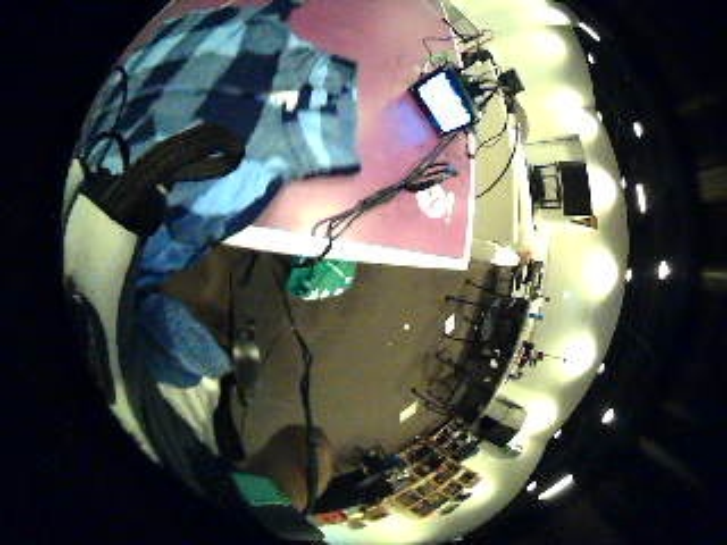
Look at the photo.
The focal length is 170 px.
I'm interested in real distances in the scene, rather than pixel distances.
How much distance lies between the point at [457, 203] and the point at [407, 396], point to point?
72.8 inches
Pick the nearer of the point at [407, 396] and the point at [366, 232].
the point at [366, 232]
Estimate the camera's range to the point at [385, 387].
46.5 inches
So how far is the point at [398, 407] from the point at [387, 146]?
80.6 inches
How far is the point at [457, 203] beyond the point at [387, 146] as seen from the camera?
4.6 inches
